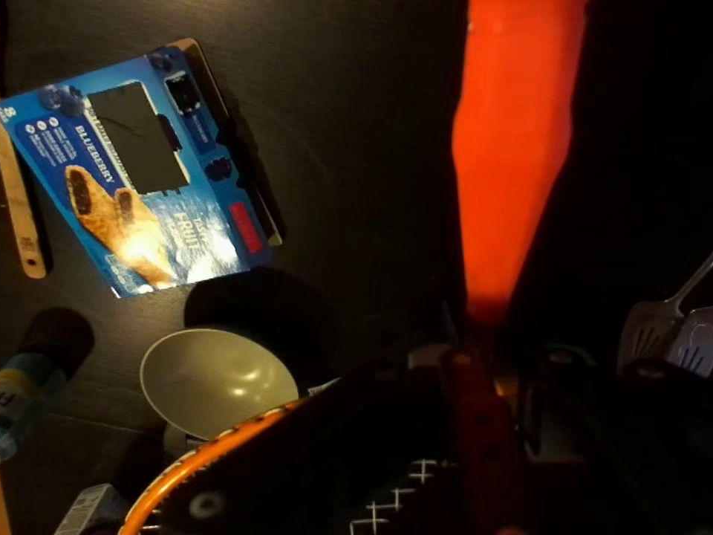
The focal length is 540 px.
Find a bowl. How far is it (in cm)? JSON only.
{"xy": [222, 383], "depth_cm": 62.1}
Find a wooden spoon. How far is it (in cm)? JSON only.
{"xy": [3, 148], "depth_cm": 49.1}
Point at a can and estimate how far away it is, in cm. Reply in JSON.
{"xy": [9, 408], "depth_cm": 57.1}
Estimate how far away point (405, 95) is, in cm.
45.5
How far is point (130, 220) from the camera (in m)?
0.485
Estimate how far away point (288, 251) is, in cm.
54.8
